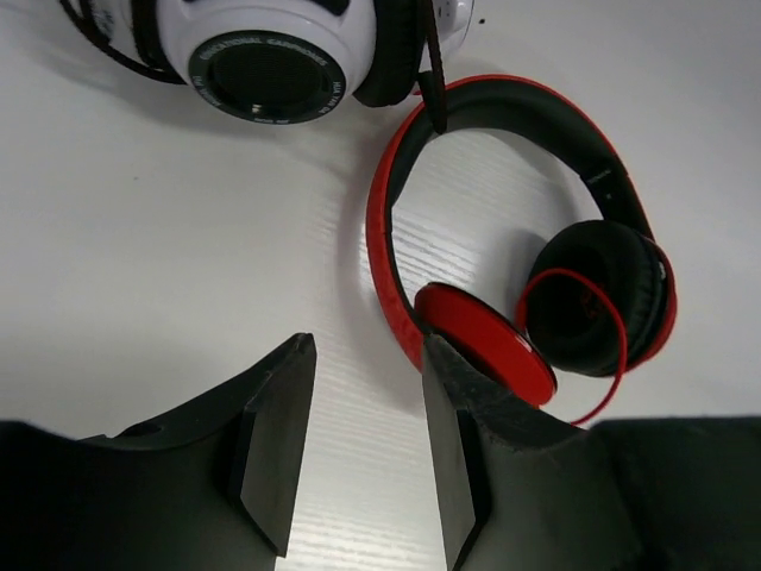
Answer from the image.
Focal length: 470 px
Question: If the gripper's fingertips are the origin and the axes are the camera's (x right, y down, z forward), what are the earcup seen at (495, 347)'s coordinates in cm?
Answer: (5.6, 0.9, 6.1)

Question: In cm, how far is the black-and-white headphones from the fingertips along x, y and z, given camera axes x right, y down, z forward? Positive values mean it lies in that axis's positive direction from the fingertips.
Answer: (-3.8, -11.0, 3.9)

